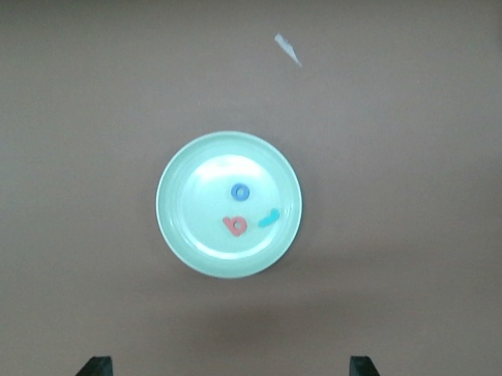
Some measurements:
fingers to the green plate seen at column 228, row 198 how far
A rough figure will do.
Answer: Roughly 16 inches.
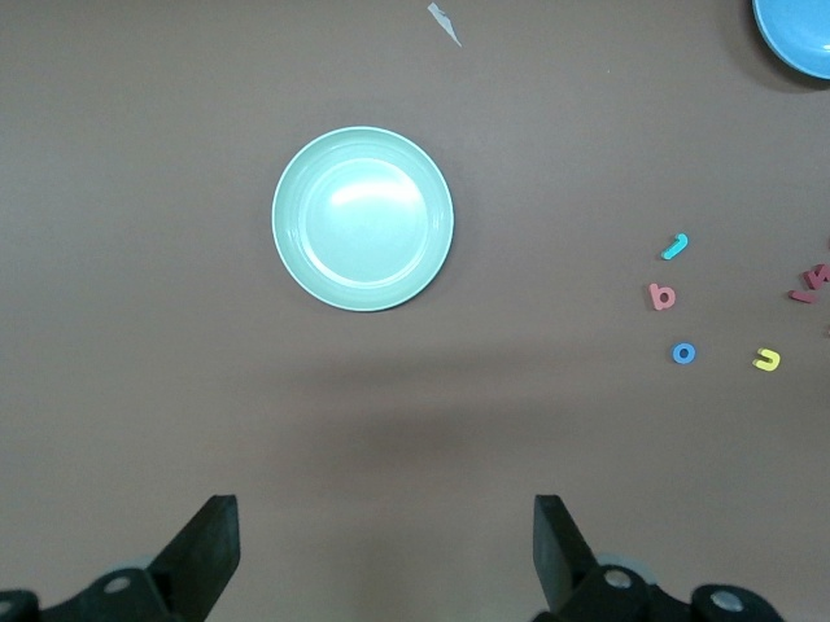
fingers to the green plate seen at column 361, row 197 how far
A rough figure will do.
Answer: Roughly 17 inches.
